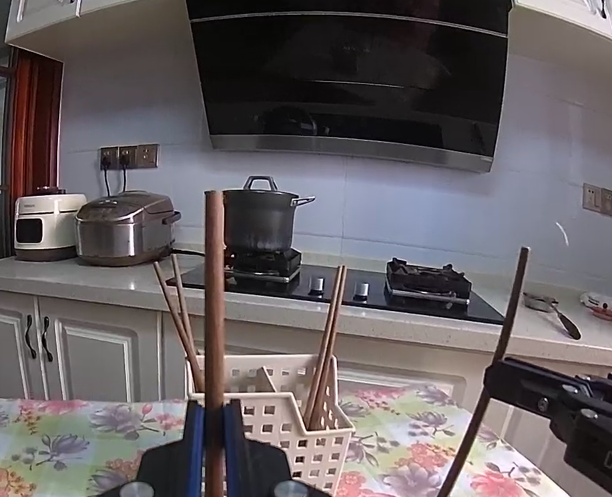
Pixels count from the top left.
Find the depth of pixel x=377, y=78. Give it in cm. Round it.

Close to 111 cm.

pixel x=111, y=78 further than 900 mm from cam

Yes

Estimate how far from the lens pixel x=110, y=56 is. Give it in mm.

I'd estimate 1409 mm.

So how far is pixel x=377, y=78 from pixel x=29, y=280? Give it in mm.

1110 mm

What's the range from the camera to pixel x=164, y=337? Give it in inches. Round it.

Maybe 34 in.

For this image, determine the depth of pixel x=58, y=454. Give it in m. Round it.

Depth: 0.37 m.

